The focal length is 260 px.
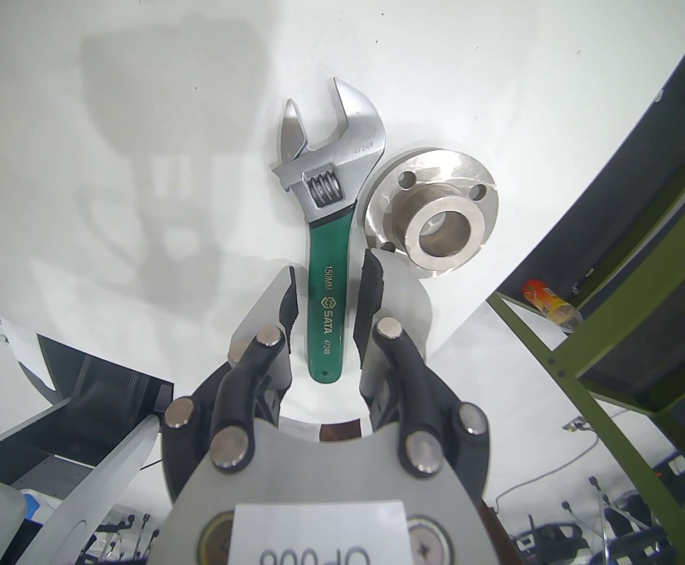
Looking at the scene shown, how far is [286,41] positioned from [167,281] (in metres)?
0.12

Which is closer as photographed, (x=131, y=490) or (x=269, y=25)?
(x=269, y=25)

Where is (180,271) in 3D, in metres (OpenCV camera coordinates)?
(-0.078, -0.002, 0.132)

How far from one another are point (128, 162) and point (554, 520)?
11.547 ft

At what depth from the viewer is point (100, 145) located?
0.336ft

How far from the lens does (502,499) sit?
64.93 inches

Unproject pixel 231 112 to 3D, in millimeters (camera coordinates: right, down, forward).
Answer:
(-38, -63, 96)

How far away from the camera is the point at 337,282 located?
0.396ft

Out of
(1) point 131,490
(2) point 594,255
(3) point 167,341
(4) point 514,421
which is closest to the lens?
(3) point 167,341

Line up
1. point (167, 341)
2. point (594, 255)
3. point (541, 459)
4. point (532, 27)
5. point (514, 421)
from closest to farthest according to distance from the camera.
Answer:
point (532, 27) < point (167, 341) < point (594, 255) < point (514, 421) < point (541, 459)

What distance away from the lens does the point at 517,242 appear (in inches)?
4.60

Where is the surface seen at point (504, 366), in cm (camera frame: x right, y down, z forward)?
(73.7, 38.7, 105.2)

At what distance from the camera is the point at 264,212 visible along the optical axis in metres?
0.12

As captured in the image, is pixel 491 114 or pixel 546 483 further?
pixel 546 483

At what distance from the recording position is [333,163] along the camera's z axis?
0.313 ft

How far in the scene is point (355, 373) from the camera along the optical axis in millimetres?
166

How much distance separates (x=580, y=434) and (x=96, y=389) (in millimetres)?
2198

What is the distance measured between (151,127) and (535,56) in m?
0.15

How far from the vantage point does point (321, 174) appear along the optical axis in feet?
0.32

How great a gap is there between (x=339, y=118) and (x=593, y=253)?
0.93 meters

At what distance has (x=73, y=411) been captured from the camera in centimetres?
55.0

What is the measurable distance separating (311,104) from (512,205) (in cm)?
9.5
